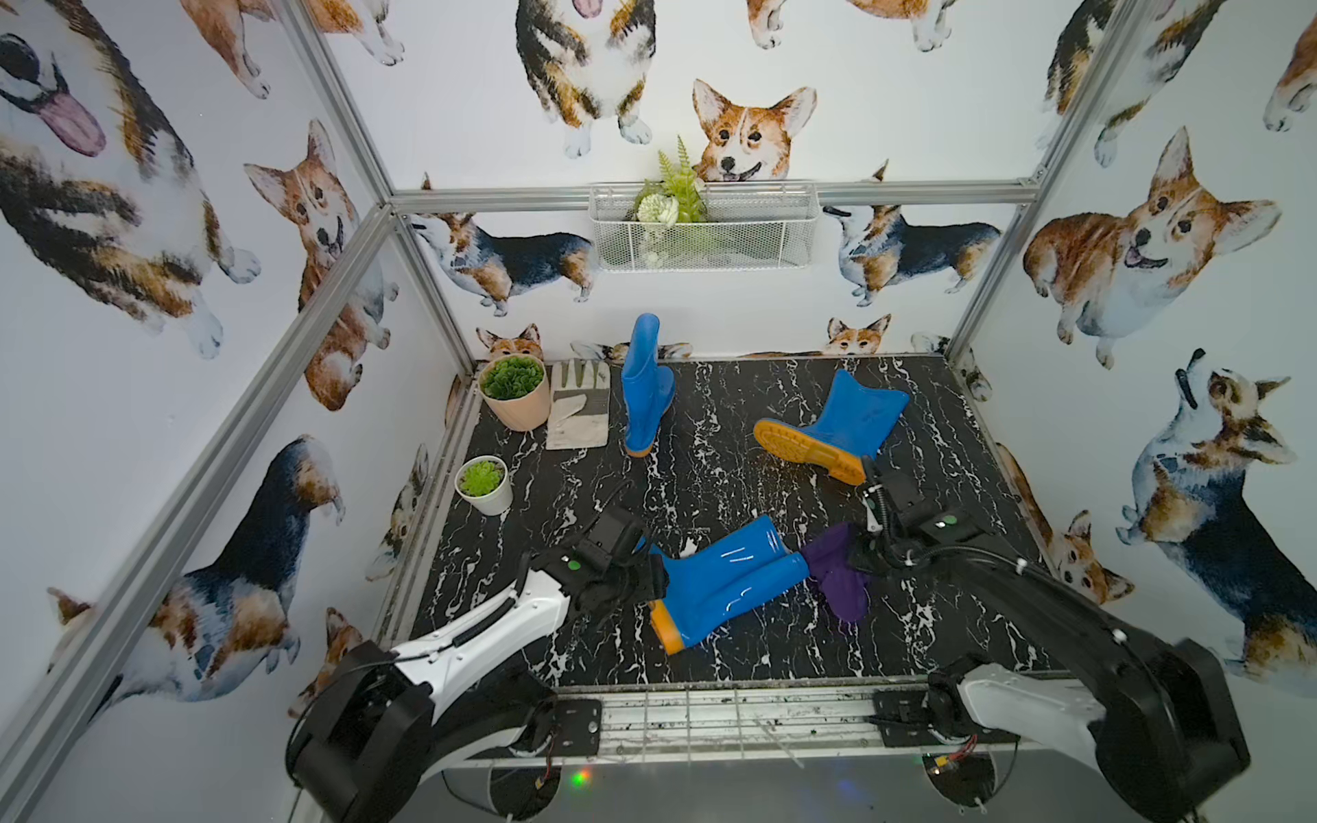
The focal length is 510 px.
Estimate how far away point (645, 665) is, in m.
0.812
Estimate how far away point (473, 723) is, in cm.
54.6
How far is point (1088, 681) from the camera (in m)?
0.461
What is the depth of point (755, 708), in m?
0.775
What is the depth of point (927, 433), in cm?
110.3
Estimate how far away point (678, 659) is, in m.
0.813
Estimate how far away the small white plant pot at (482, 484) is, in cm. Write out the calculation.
True span ≈ 10.3 cm
Edges: (453, 484), (512, 484)
Span in the image = 512 - 453 = 59 px
Distance = focal length × true span / span in the image = 510 × 10.3 / 59 = 89.0 cm
